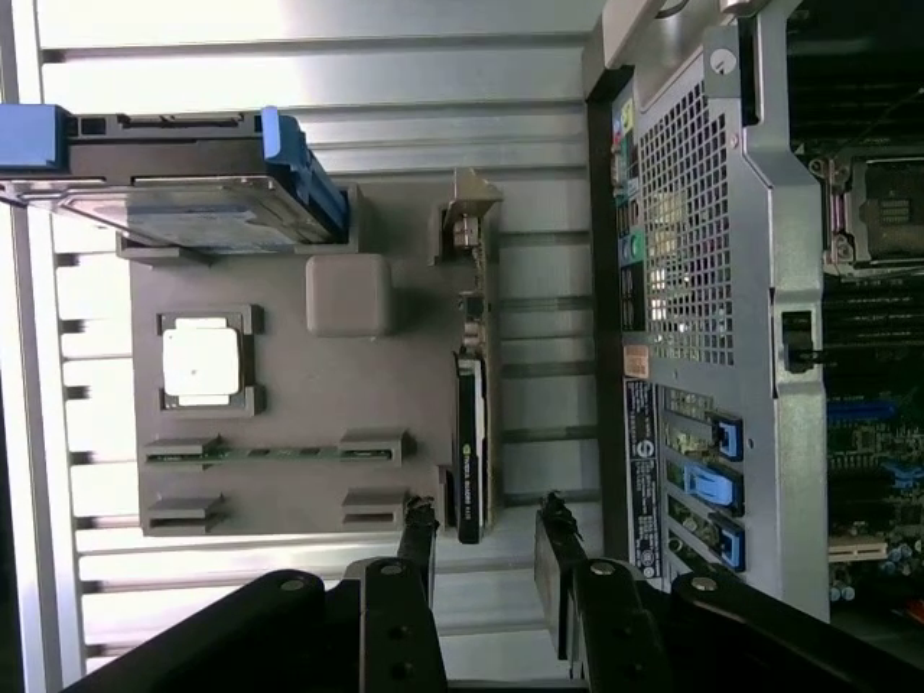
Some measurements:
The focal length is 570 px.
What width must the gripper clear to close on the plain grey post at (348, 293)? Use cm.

3.0 cm

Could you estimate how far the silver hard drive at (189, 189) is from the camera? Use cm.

19.5 cm

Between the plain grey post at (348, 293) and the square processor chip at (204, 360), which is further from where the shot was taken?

the square processor chip

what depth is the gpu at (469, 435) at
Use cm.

26.6 cm

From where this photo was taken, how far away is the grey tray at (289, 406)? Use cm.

33.9 cm

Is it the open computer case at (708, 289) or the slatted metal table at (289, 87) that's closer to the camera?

the open computer case

